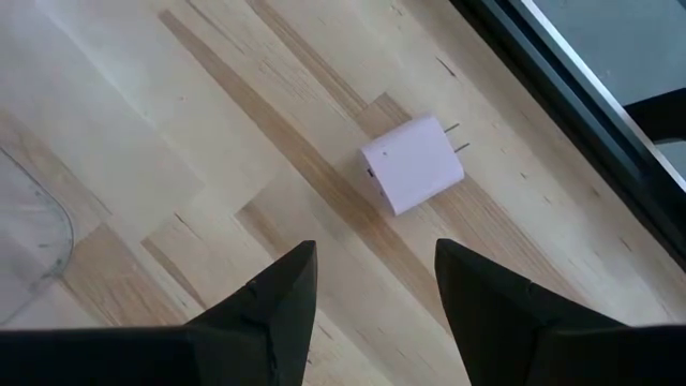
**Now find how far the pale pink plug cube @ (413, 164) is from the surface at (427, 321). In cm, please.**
9.8

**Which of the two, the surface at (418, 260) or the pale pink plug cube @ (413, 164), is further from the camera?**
surface at (418, 260)

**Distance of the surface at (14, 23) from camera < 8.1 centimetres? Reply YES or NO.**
NO

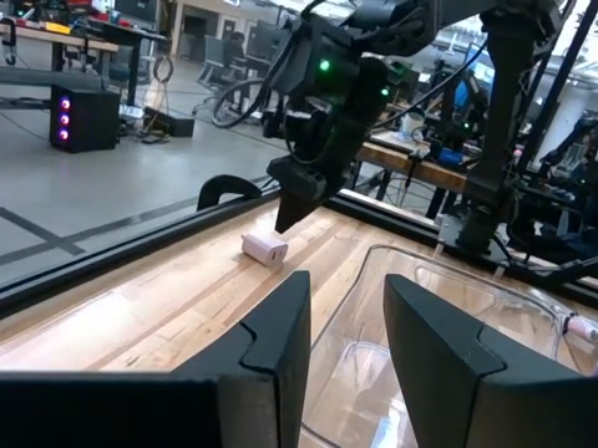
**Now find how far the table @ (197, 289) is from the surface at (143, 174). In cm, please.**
330.5

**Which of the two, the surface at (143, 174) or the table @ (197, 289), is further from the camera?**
surface at (143, 174)

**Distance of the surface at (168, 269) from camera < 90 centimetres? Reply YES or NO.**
YES

